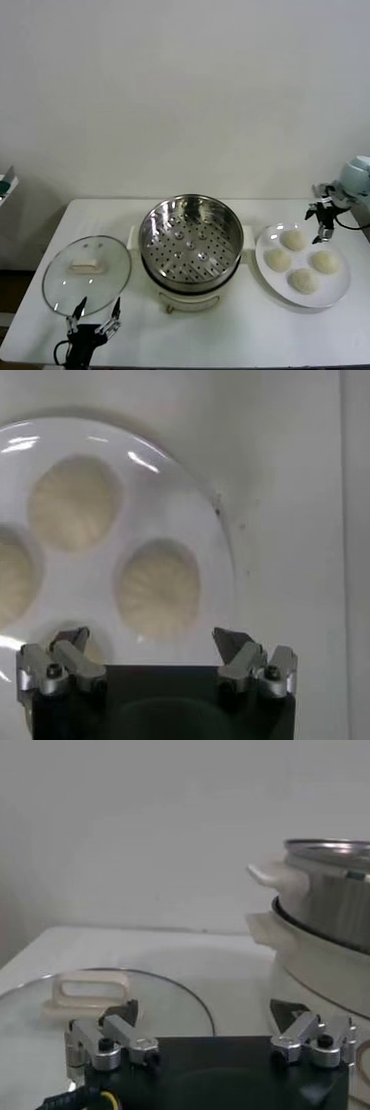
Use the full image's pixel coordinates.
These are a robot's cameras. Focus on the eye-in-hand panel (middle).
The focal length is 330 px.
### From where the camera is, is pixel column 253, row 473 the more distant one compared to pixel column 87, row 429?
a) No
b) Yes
b) Yes

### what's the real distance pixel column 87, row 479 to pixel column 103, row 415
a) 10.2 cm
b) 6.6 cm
b) 6.6 cm

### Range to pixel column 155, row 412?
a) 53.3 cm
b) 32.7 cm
b) 32.7 cm

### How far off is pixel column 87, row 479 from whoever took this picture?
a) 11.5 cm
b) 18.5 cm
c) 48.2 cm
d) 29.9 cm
d) 29.9 cm

